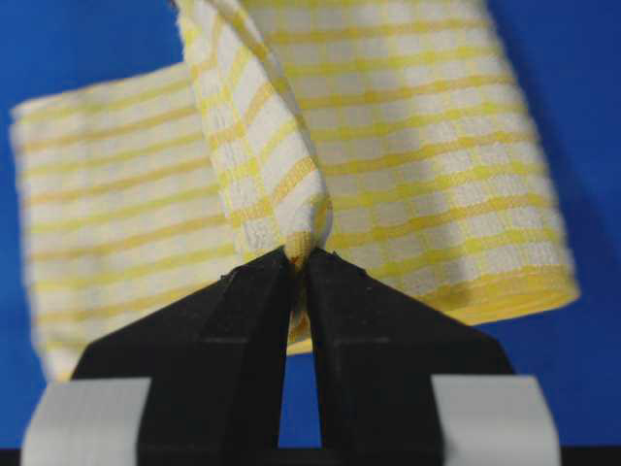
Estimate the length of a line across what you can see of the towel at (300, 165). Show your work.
Physical size ≈ 22.6 cm
Endpoints: (20, 202), (536, 134)
Apparent size = sqrt((536 - 20)^2 + (202 - 134)^2) = 520 px
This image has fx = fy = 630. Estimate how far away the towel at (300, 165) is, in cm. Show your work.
Distance = focal length * physical size / apparent size = 630 * 22.6 / 520 = 27.4 cm
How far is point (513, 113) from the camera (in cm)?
25.5
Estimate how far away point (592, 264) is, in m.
0.235
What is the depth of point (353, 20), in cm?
28.1
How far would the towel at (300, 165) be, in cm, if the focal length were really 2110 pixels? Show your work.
Distance = focal length * physical size / apparent size = 2110 * 22.6 / 520 = 91.7 cm
